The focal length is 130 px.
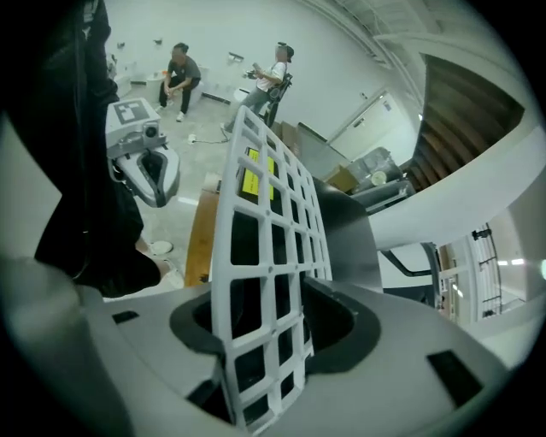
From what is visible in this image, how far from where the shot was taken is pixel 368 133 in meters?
2.519

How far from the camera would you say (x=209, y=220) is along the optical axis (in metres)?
0.590

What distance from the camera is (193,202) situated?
1.392 meters

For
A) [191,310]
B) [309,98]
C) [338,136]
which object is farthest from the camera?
[338,136]

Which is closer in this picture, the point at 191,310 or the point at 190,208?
the point at 191,310

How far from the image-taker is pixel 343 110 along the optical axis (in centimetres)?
219.8

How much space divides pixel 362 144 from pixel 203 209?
13.454ft

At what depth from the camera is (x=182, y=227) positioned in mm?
1253

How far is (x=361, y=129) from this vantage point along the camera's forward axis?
97.51 inches

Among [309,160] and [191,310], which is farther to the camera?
[309,160]

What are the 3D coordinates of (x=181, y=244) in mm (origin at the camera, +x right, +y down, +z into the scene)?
(-975, 278, 1196)

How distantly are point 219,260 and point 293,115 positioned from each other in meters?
3.423

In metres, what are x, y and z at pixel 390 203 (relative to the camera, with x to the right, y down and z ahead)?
(0.877, -0.105, 0.767)

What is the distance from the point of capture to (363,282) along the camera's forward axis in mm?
207

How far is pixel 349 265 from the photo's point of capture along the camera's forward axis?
0.204 m

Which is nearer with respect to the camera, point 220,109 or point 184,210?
point 184,210

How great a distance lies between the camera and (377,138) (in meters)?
2.539

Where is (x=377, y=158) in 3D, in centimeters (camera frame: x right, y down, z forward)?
(165.7, -94.3, 160.2)

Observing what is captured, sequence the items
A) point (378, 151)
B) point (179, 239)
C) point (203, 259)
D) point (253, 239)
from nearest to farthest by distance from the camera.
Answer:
point (253, 239) < point (203, 259) < point (179, 239) < point (378, 151)

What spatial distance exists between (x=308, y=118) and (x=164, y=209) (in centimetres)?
331.1

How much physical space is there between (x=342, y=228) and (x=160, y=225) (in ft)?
5.373

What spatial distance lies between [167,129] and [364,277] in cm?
273.0

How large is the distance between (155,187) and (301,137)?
3147mm
